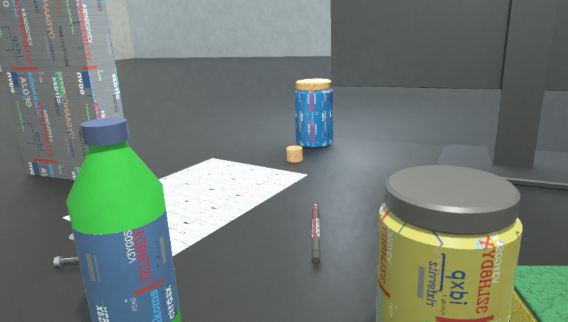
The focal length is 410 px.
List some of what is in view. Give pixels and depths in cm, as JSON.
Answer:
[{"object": "bottle", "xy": [122, 231], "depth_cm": 28.1}, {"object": "jar", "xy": [313, 113], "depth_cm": 79.9}, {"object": "bolt", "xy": [61, 261], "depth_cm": 43.5}]

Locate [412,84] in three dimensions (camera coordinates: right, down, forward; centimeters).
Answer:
(21.9, -12.9, 70.3)

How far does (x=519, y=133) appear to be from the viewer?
630 mm

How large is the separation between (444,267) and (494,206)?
0.04 meters

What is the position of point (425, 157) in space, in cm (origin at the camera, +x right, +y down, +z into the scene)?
(25.5, -0.7, 74.7)

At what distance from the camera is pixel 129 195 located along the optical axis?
281 mm

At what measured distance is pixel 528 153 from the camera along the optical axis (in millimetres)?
633

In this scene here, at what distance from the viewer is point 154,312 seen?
12.16 inches

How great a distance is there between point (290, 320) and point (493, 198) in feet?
0.66

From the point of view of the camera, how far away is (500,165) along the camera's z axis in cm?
65.4

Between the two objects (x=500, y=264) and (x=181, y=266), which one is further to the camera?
(x=181, y=266)

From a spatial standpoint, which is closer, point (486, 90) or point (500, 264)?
point (500, 264)

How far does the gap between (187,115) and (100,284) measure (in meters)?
0.96

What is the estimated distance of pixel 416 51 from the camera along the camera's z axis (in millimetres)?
685

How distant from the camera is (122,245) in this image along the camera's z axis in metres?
0.28

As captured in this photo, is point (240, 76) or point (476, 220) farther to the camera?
point (240, 76)

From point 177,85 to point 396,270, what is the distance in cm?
185.2

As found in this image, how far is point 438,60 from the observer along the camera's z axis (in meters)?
0.68
